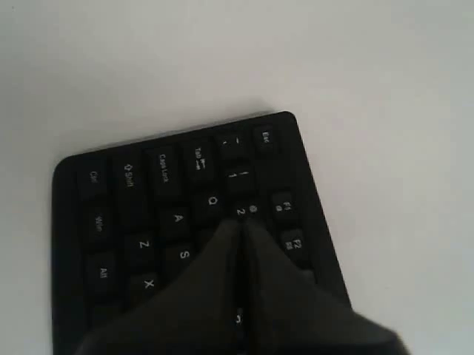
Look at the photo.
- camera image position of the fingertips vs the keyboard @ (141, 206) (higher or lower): Lower
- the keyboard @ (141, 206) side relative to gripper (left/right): Left
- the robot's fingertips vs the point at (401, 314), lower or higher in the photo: Higher
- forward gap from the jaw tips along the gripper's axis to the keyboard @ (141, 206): 6.7 centimeters
